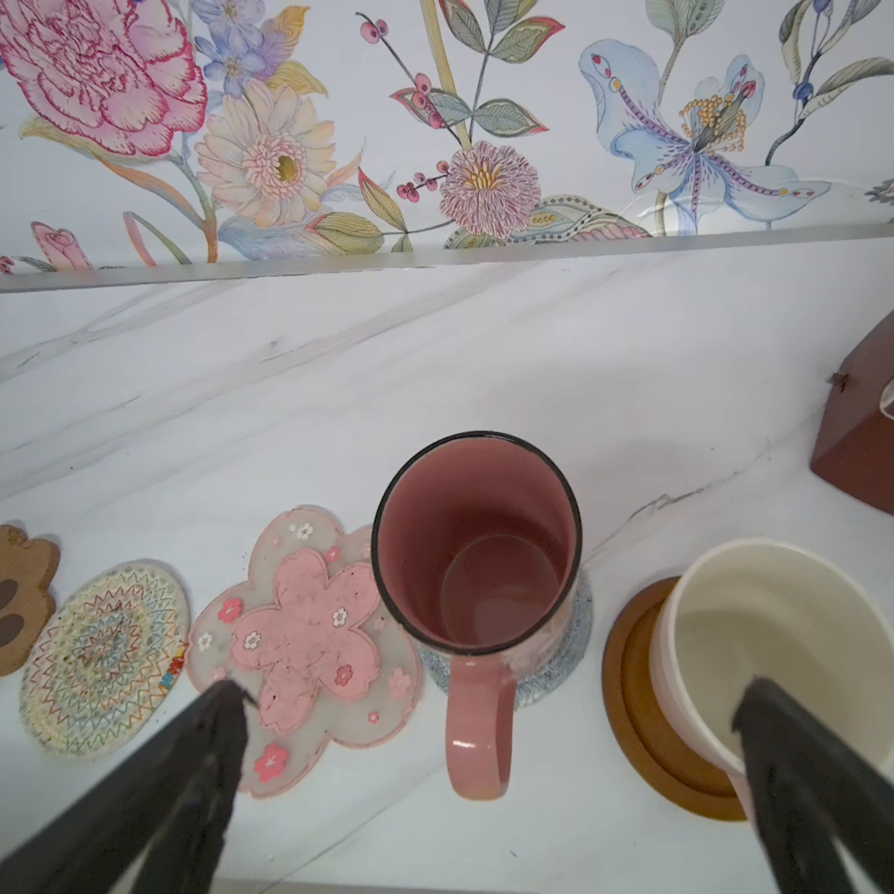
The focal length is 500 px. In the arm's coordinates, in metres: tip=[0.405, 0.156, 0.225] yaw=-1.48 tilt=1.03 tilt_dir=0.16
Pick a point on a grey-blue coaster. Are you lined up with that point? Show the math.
Grey-blue coaster: at (541, 684)
Going straight down, the gripper lands at: (526, 739)
Error right in the picture ≈ 0.010 m
Error up in the picture ≈ 0.024 m
Picture right, in the arm's axes = (cos(yaw), sin(yaw)) = (cos(-1.48), sin(-1.48)) = (0.091, -0.996)
Picture up, in the arm's axes = (-sin(yaw), cos(yaw)) = (0.996, 0.091)
Move = error right * picture right + error up * picture up = 0.010 * (0.091, -0.996) + 0.024 * (0.996, 0.091) = (0.025, -0.008) m
Target = tip + move = (0.405, 0.156) + (0.025, -0.008) = (0.430, 0.148) m
Length of the move = sqrt(0.025^2 + (-0.008)^2) = 0.026 m
Lined up (within 0.02 m)? 0.026 >= 0.02, so no
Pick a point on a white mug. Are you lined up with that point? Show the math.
White mug: at (766, 609)
Going straight down, the gripper lands at: (526, 739)
Error right in the picture ≈ 0.119 m
Error up in the picture ≈ 0.047 m
Picture right, in the arm's axes = (cos(yaw), sin(yaw)) = (cos(-1.48), sin(-1.48)) = (0.091, -0.996)
Picture up, in the arm's axes = (-sin(yaw), cos(yaw)) = (0.996, 0.091)
Move = error right * picture right + error up * picture up = 0.119 * (0.091, -0.996) + 0.047 * (0.996, 0.091) = (0.058, -0.114) m
Target = tip + move = (0.405, 0.156) + (0.058, -0.114) = (0.463, 0.042) m
Length of the move = sqrt(0.058^2 + (-0.114)^2) = 0.128 m
Lined up (within 0.02 m)? 0.128 >= 0.02, so no
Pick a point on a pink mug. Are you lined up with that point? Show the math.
Pink mug: at (477, 498)
Going straight down, the gripper lands at: (526, 739)
Error right in the picture ≈ -0.019 m
Error up in the picture ≈ 0.105 m
Picture right, in the arm's axes = (cos(yaw), sin(yaw)) = (cos(-1.48), sin(-1.48)) = (0.091, -0.996)
Picture up, in the arm's axes = (-sin(yaw), cos(yaw)) = (0.996, 0.091)
Move = error right * picture right + error up * picture up = -0.019 * (0.091, -0.996) + 0.105 * (0.996, 0.091) = (0.103, 0.028) m
Target = tip + move = (0.405, 0.156) + (0.103, 0.028) = (0.508, 0.184) m
Length of the move = sqrt(0.103^2 + 0.028^2) = 0.107 m
Lined up (within 0.02 m)? 0.107 >= 0.02, so no
